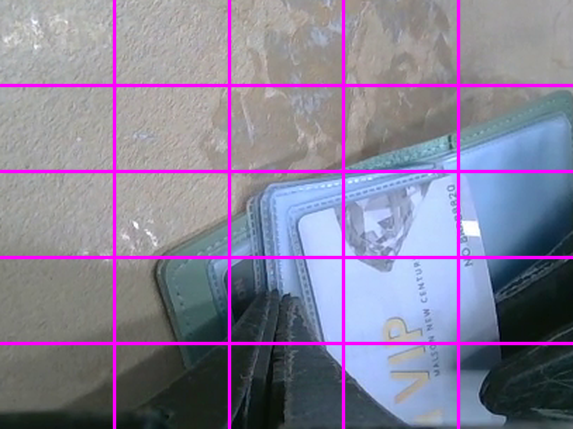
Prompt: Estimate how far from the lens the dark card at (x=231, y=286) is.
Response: 0.144 metres.

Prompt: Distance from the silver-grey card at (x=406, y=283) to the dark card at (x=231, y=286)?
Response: 0.050 metres.

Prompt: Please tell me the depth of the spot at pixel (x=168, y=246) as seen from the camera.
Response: 0.134 metres.

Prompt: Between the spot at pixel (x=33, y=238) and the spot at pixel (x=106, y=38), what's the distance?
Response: 0.044 metres.

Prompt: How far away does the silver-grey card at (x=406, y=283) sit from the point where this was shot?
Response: 0.155 metres.

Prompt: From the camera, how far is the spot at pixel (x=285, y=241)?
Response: 0.147 metres.

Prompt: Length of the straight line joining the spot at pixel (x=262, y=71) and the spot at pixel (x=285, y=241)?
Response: 0.046 metres.

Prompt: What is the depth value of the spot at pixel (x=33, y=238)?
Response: 0.111 metres.

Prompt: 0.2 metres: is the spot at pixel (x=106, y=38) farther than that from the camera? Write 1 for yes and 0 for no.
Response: 0

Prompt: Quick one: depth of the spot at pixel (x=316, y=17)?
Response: 0.160 metres.

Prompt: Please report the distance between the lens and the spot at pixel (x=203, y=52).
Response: 0.134 metres.

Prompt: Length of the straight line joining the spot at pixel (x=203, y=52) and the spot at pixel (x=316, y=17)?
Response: 0.043 metres.

